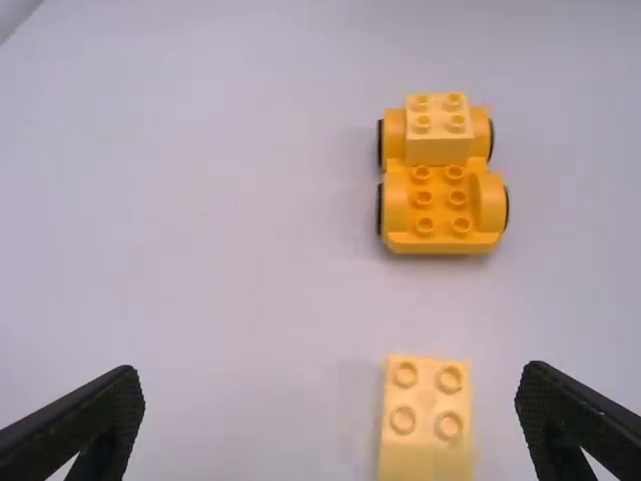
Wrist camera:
lateral correction for the loose block at (x=426, y=415): 34 mm right
lateral correction for the lighter yellow block at (x=438, y=131): 53 mm right
TCP to the loose block at (x=426, y=415) along tool axis: 28 mm
the lighter yellow block at (x=438, y=131) forward distance from tips along the gripper's pointing direction: 124 mm
Hand cam up/down from the tool axis for the loose block at (x=426, y=415): down
